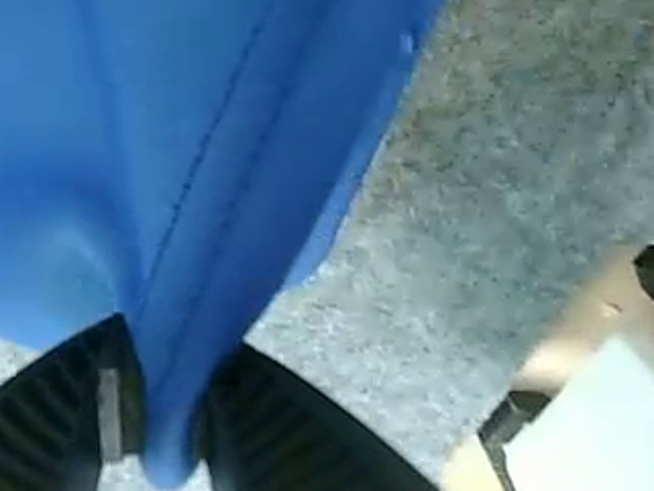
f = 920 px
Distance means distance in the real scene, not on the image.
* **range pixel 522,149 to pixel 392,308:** 4.6 centimetres
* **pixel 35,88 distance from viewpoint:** 16.6 centimetres
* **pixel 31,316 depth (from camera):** 17.9 centimetres
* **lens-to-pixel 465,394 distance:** 22.6 centimetres
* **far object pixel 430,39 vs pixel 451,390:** pixel 451,390
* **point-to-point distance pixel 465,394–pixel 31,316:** 10.4 centimetres
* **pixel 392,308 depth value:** 21.5 centimetres
